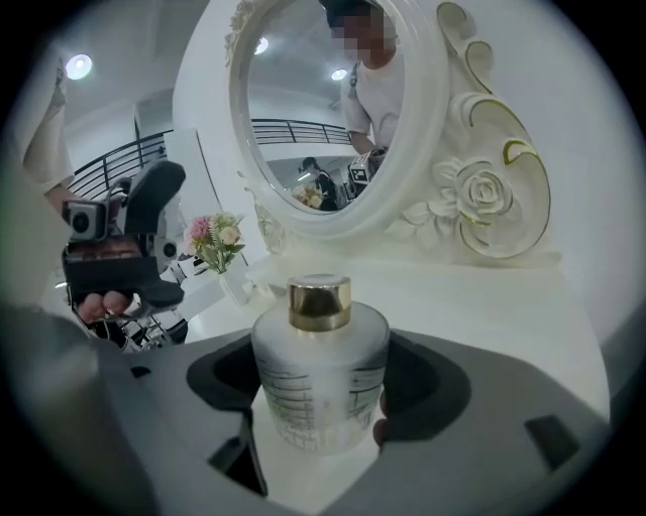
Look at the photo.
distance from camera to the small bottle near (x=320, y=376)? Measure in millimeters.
48
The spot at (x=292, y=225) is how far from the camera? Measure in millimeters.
350
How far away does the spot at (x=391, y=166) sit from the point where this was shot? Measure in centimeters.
16.0
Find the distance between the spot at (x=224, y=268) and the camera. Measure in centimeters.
41.1
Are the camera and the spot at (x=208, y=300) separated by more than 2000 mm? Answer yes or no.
No.
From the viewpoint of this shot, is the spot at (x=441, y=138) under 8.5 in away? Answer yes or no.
Yes.
